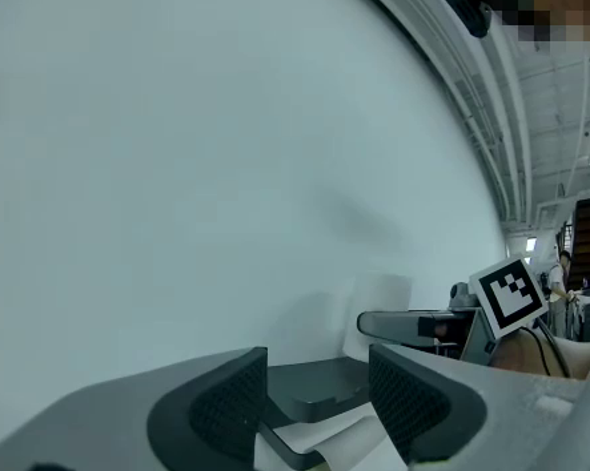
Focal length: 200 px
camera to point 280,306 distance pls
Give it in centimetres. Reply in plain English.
Close to 23.1 cm.
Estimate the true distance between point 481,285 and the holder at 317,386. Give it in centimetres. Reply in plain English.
The distance is about 18.0 cm.
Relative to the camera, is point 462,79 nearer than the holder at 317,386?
nope
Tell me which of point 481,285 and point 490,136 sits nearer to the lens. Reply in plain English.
Looks like point 481,285.
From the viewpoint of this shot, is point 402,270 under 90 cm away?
yep
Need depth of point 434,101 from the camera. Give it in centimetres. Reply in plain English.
84.0 cm.
